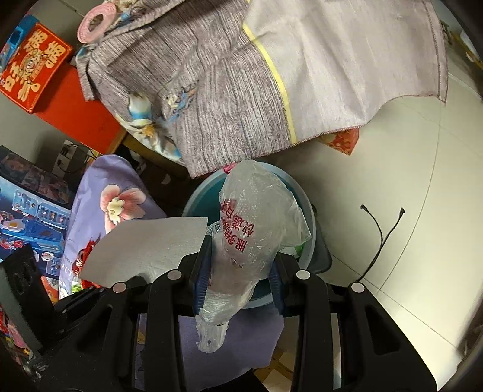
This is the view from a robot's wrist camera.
pixel 265,224 depth from viewpoint:
0.089 meters.
the grey-mauve cloth at 241,90 range from camera:
0.305 meters.
pixel 195,349 distance from viewpoint:
0.166 meters.
pixel 325,214 vs pixel 184,134 depth delta:
0.253 meters.
pixel 188,104 or pixel 282,81 farther away:
Pixel 188,104.
distance between pixel 325,214 and the grey-mauve cloth at 241,90:
0.509 meters.
camera depth of pixel 124,178:
0.410 meters.
